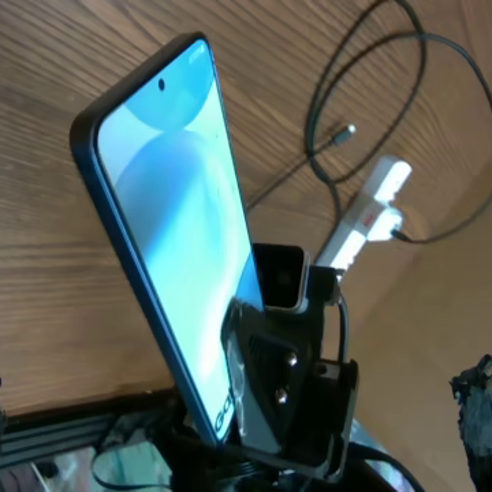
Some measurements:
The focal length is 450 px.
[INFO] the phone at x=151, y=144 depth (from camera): 13 cm
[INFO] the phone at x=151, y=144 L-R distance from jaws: left 2 cm
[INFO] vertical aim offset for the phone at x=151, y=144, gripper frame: up 4 cm
